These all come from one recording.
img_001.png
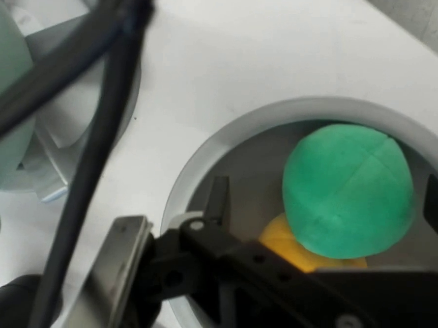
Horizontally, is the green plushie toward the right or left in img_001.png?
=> right
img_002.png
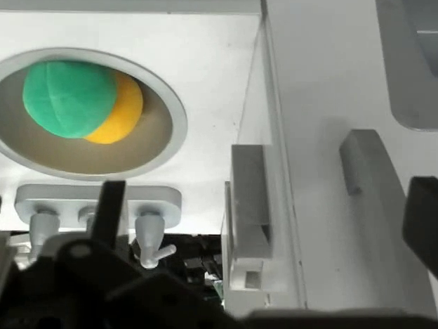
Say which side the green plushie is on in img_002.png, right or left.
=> left
